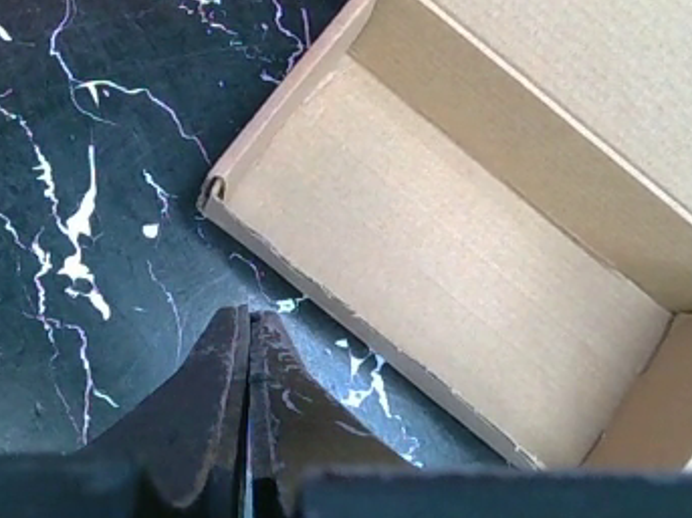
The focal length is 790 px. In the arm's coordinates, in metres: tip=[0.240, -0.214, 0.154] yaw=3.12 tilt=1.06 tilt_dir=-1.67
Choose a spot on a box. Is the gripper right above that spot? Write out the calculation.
Box: at (551, 162)
Going straight down, the gripper lands at: (194, 351)
Offset right in the image: about 0.128 m
Offset up in the image: about 0.070 m
Image right, in the arm's axes = (cos(yaw), sin(yaw)) = (cos(3.12), sin(3.12)) = (-1.000, 0.022)
Image up, in the arm's axes = (-sin(yaw), cos(yaw)) = (-0.022, -1.000)
Move = offset right * image right + offset up * image up = 0.128 * (-1.000, 0.022) + 0.070 * (-0.022, -1.000) = (-0.130, -0.067) m
Target = tip + move = (0.240, -0.214) + (-0.130, -0.067) = (0.110, -0.281) m
Length of the move = sqrt((-0.130)^2 + (-0.067)^2) = 0.146 m
Lined up (within 0.02 m)? 0.146 >= 0.02, so no
